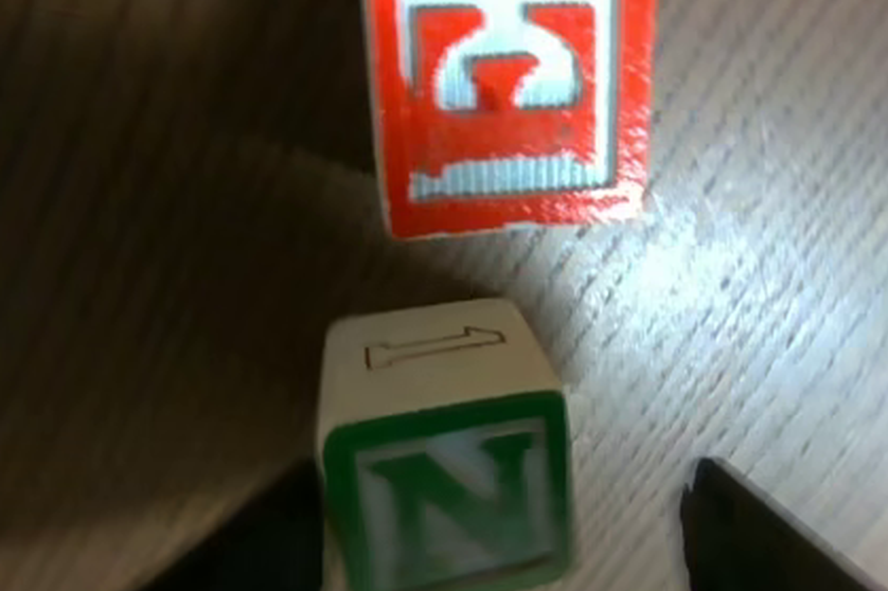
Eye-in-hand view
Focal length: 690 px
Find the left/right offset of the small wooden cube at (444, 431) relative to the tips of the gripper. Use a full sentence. To line the gripper up with the small wooden cube at (444, 431), it needs to move 0.5 cm left.
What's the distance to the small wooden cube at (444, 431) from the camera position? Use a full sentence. The small wooden cube at (444, 431) is at a depth of 7.9 cm.
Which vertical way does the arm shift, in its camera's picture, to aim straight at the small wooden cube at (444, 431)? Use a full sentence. In my own camera frame, to point at the small wooden cube at (444, 431) I have to go up.
